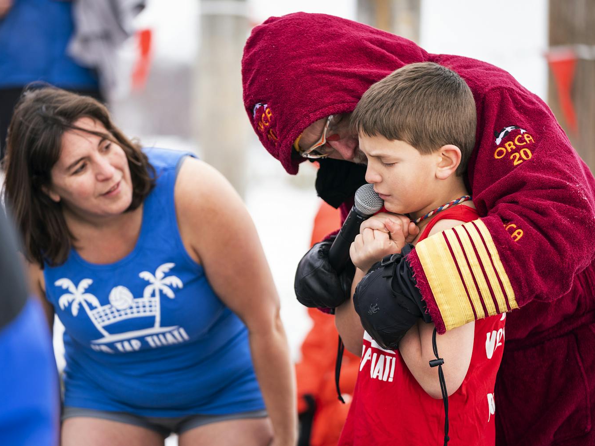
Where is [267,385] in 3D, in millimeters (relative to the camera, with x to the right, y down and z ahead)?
(-99, 529, 4371)

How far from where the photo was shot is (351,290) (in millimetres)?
3165

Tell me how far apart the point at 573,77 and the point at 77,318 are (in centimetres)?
460

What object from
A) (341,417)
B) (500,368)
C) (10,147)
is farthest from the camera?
(341,417)

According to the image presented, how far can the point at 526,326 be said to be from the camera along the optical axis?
2891 millimetres

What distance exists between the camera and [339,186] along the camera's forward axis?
348cm

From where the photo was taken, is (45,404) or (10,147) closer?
(45,404)

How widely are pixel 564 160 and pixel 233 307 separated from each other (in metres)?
1.98

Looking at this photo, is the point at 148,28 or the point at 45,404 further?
the point at 148,28

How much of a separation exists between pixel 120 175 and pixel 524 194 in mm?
1949

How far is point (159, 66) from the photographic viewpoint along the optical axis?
22521mm

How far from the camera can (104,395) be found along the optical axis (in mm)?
4501

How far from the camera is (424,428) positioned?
9.14ft

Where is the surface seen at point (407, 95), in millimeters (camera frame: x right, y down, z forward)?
(217, -250, 2636)

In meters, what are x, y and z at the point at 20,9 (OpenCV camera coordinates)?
(-1.29, -1.00, 6.26)

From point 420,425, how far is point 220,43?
18.1 ft

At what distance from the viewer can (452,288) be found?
244cm

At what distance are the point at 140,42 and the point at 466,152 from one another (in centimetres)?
787

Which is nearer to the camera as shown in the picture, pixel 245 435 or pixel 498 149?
pixel 498 149

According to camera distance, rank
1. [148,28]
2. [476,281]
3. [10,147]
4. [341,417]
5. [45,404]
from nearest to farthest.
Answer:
[45,404] < [476,281] < [10,147] < [341,417] < [148,28]

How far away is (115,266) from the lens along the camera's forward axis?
425 centimetres

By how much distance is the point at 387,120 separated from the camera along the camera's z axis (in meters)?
2.62

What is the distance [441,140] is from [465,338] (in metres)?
0.39
